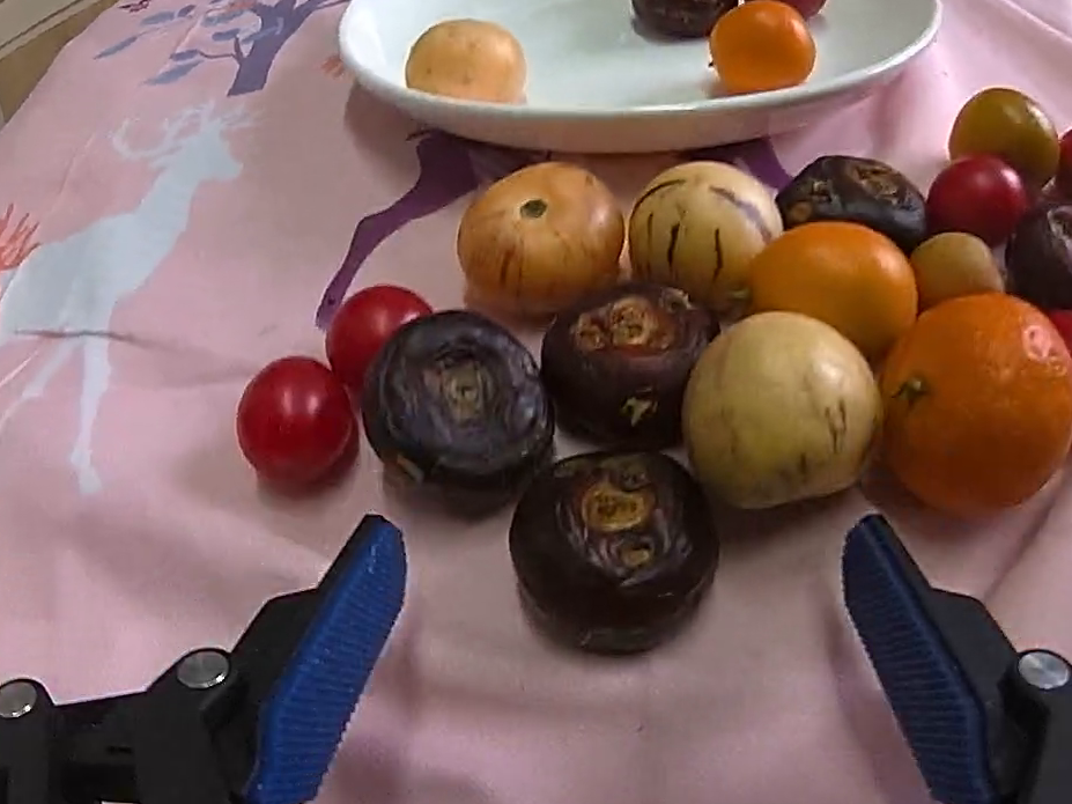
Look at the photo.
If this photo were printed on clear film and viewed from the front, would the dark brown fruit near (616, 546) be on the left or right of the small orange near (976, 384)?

left

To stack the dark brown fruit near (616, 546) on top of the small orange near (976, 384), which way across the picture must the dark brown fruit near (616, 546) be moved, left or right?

right

